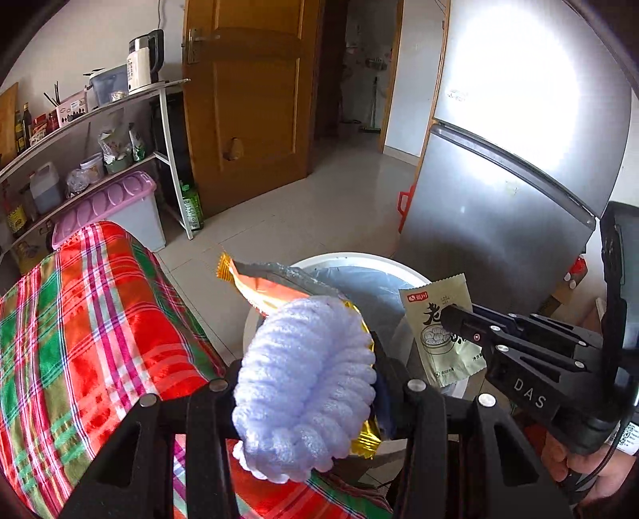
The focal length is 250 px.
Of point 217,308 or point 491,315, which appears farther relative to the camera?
point 217,308

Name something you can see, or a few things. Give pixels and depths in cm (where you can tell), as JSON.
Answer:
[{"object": "white foam sleeve", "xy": [303, 379], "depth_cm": 7.1}, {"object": "orange wrapper", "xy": [276, 286], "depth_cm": 10.0}, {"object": "steel fridge", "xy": [499, 223], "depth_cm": 45.0}, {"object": "metal shelf rack", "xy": [100, 132]}]

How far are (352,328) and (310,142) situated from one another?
5.179ft

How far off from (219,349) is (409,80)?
2.48 metres

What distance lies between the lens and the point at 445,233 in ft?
1.91

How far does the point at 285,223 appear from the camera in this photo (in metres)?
1.19

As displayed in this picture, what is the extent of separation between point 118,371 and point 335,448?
0.18 meters

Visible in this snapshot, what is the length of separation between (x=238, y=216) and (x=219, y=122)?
49.7 centimetres

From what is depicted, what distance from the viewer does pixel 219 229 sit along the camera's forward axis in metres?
1.12

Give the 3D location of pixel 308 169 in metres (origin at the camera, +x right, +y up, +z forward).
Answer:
(-0.047, 0.711, 1.558)

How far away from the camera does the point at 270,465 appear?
0.183ft

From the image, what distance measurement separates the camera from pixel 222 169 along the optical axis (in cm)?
108.2

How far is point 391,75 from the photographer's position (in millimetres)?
1657

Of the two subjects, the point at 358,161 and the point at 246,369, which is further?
the point at 358,161

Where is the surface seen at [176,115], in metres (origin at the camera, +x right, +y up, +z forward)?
(-0.621, 0.710, 0.796)

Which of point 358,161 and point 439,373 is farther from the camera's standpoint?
point 358,161

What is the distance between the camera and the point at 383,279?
326 millimetres

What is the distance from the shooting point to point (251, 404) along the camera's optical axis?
0.06m
